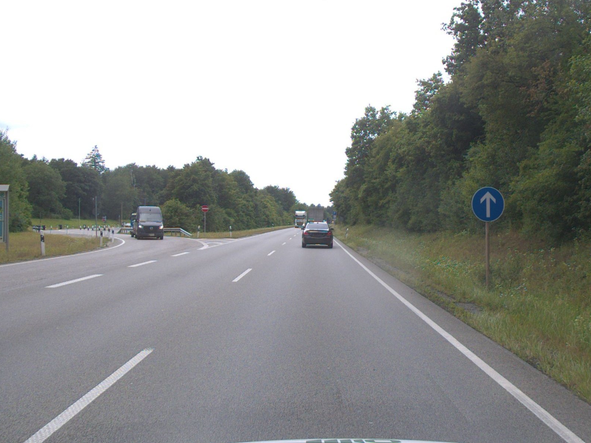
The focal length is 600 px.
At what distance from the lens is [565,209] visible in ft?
52.7

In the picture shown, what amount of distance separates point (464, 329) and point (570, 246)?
9.05 m

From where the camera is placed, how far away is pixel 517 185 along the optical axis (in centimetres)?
1959

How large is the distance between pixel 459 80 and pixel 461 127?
11.0 meters

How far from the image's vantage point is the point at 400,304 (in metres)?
10.8

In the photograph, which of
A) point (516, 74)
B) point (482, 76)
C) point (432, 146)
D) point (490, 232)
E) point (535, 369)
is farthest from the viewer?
point (432, 146)

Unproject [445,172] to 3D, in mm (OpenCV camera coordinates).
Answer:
(8211, -2543, 32484)

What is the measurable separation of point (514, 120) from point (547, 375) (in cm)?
2056

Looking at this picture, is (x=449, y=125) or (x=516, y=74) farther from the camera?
(x=449, y=125)

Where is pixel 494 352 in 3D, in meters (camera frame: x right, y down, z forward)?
(2.29, 1.44, 6.81)

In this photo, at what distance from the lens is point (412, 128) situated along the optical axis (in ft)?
137

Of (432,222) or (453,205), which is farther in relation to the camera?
(432,222)

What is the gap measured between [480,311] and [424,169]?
96.1 ft

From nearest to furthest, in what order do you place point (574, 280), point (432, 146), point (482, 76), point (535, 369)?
point (535, 369)
point (574, 280)
point (482, 76)
point (432, 146)

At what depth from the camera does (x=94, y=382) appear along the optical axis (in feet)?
18.3

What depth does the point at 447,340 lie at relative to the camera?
24.5 feet

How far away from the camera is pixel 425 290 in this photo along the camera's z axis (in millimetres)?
13047

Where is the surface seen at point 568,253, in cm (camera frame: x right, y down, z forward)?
(725, 80, 1556)

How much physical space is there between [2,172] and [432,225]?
55.0 m

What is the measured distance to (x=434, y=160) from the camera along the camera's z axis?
32689 mm

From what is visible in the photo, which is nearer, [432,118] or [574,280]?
[574,280]

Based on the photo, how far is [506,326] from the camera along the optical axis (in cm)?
782

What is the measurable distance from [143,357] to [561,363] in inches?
173
